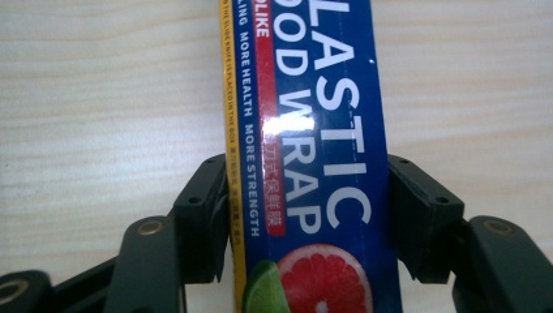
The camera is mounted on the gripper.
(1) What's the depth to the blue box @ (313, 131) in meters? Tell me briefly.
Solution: Close to 0.08 m.
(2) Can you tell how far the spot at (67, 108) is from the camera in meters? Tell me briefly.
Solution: 0.13 m.
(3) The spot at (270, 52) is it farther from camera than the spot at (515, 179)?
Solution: No.
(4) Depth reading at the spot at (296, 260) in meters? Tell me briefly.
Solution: The depth is 0.07 m.
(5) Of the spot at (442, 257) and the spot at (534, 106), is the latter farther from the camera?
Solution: Yes.
